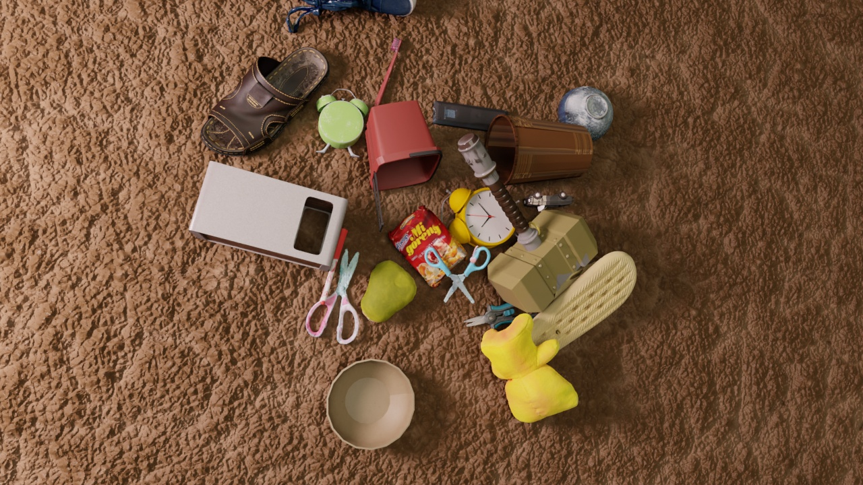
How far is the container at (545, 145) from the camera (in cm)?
116.7
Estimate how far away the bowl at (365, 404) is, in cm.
107.7
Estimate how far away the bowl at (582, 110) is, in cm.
123.2
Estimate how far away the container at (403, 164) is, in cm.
108.8
